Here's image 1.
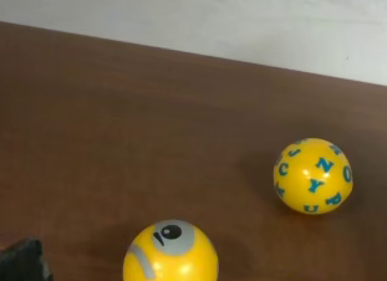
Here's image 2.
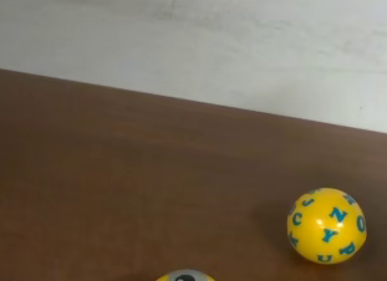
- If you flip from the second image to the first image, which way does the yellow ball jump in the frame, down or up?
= up
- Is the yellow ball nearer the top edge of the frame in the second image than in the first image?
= no
